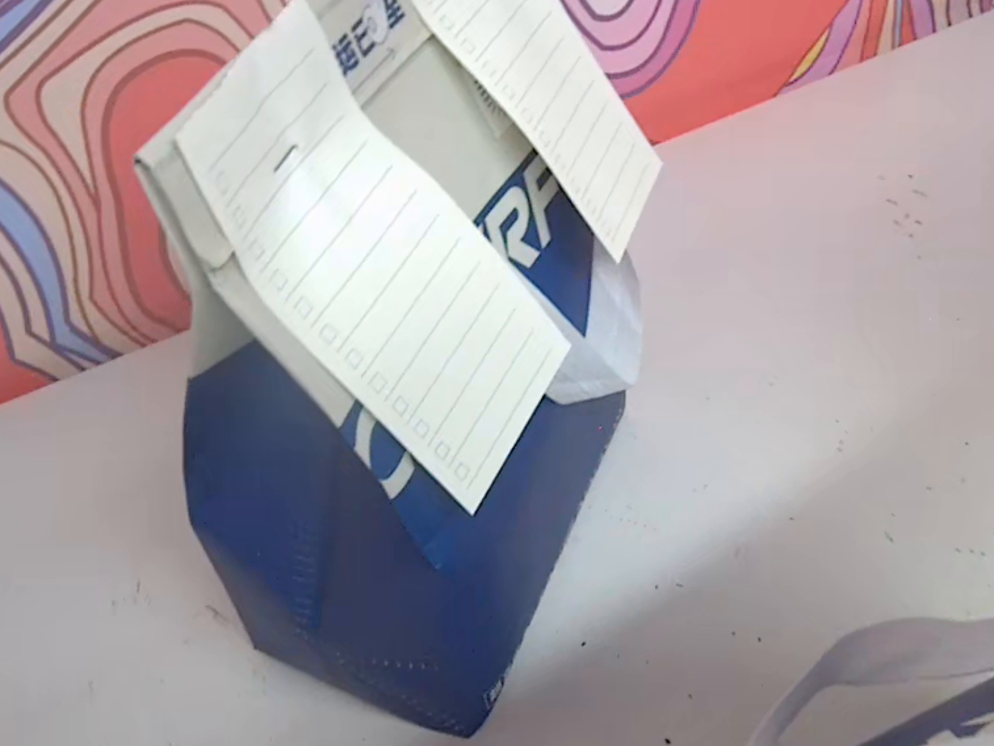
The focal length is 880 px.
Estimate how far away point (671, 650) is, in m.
0.405
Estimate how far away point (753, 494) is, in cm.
46.3
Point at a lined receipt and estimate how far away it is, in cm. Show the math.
Location: (364, 255)
Edge pixels: (223, 74), (512, 445)
Span in pixels = √((512 - 223)² + (445 - 74)²) = 470 px
Real span ≈ 13.5 cm
Distance from the camera = focal length · real span / span in pixels = 880 · 13.5 / 470 = 25.3 cm
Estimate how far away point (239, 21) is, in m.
0.507
